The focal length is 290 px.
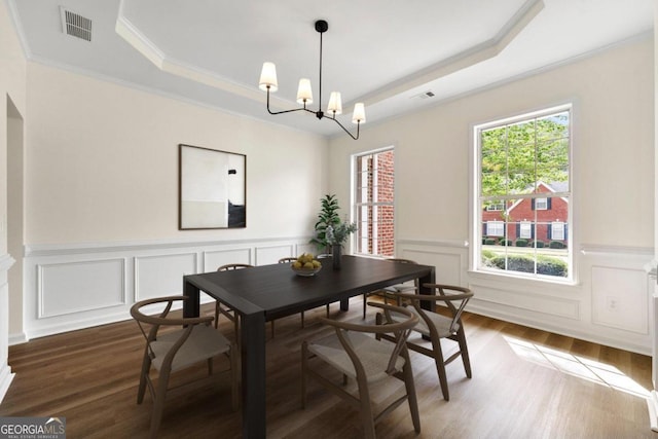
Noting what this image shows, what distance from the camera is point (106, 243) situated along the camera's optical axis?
3303 mm

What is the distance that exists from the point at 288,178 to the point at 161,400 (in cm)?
394

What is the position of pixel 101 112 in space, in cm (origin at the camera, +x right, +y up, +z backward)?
(-258, 121, -327)

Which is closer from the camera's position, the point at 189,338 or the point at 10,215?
the point at 189,338

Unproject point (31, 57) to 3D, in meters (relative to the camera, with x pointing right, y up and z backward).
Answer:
(-2.92, 1.59, -2.82)

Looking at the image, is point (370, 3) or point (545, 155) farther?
point (545, 155)

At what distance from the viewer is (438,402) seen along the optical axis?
6.31ft

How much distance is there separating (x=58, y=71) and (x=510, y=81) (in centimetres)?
498

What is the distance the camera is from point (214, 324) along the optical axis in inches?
127

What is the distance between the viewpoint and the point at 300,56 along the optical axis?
3.10 meters

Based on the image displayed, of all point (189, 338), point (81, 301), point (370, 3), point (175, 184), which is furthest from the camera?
point (175, 184)

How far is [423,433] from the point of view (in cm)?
165

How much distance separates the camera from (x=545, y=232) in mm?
3219

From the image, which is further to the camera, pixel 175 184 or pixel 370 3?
pixel 175 184

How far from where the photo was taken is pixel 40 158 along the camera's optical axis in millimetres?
2924

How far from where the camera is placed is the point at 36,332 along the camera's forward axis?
2.90 m

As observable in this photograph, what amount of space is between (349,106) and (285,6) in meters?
2.12

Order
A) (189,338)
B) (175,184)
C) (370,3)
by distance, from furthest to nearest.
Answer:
(175,184)
(370,3)
(189,338)

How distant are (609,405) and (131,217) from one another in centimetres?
471

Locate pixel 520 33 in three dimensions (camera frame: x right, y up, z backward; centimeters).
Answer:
(169, 164, -253)

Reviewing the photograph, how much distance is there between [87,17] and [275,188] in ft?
9.79

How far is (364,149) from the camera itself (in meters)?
5.06

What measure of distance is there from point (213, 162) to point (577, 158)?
4.37 m
